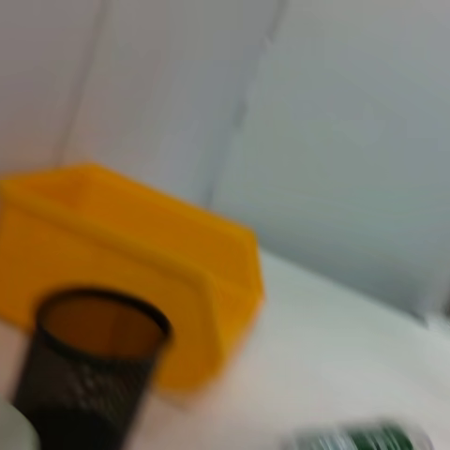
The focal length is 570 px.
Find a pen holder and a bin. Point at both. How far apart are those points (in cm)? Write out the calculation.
Pen holder: at (90, 376), depth ≈ 30.6 cm
Bin: at (132, 273), depth ≈ 42.8 cm
Gap in the image plane ≈ 4.6 cm
Depth gap = 42.8 - 30.6 = 12.2 cm
Distance = √(gap in the image plane² + depth gap²) = √(4.6² + 12.2²) = 13.0 cm
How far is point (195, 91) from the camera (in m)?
0.692
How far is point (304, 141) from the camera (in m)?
0.856
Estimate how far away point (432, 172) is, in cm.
84.0
